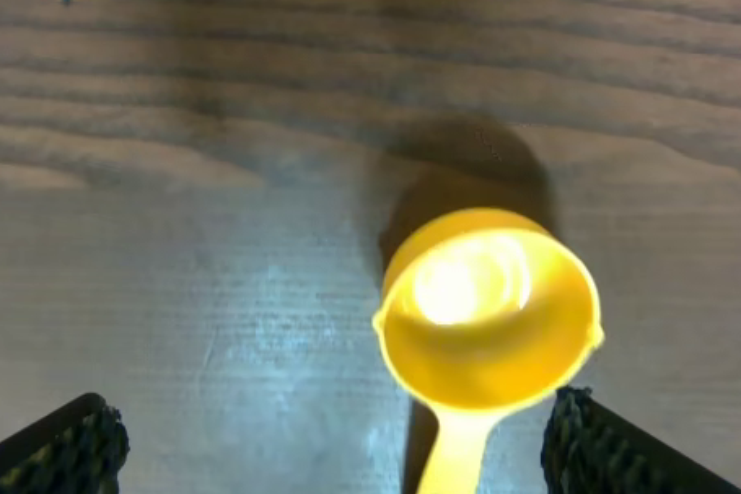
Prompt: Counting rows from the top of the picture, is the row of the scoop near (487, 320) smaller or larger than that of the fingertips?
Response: The row number is smaller for the scoop near (487, 320).

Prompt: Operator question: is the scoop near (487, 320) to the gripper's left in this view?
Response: No.

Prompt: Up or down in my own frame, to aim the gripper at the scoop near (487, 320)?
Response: It's down in the gripper's frame.

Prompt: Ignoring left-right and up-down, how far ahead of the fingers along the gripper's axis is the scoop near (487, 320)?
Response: Roughly 8.5 centimetres ahead of the tips.

